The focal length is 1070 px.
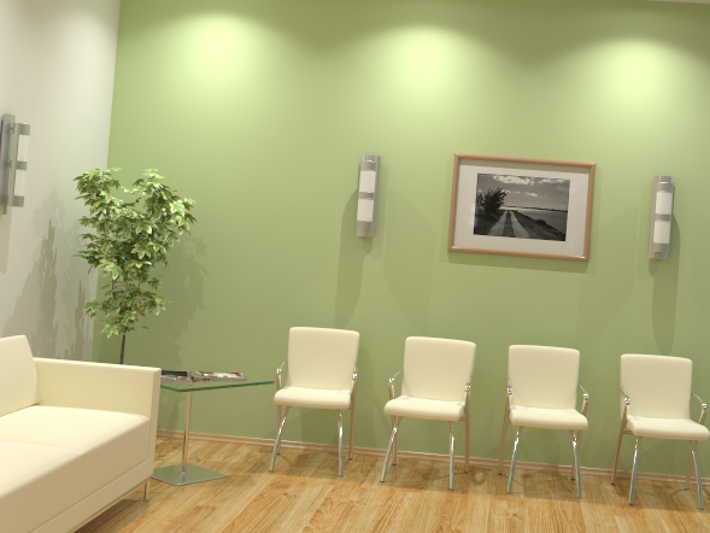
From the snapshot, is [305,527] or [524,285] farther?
[524,285]

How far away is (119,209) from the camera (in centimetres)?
704

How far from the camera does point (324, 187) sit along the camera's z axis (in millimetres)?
7679

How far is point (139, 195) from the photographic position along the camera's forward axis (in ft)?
25.9

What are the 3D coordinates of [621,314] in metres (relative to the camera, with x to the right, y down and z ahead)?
(1.86, 0.34, 7.39)

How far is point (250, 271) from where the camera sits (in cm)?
778

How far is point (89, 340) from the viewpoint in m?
7.93

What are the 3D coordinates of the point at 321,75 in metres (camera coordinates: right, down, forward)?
(-0.24, -1.37, 7.66)

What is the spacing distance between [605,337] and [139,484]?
329 centimetres

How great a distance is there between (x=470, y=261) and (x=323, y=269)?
105cm

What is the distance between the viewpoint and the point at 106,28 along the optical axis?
7.66 m

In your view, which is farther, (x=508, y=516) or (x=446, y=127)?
(x=446, y=127)

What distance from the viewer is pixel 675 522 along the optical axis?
6345 mm

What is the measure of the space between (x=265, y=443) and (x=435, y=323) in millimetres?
1482

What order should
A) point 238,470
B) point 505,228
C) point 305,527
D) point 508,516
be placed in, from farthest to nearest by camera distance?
point 505,228
point 238,470
point 508,516
point 305,527

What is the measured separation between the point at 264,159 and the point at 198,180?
1.66 feet

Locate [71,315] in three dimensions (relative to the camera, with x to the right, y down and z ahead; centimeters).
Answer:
(-193, 33, 758)

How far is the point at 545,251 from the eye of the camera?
7.45 metres

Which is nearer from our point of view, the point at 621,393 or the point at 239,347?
the point at 621,393

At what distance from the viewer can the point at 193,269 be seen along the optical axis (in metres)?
7.85

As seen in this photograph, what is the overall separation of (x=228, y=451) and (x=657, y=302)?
315cm

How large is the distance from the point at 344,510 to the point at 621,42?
3.69m

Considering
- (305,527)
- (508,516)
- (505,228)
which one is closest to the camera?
(305,527)
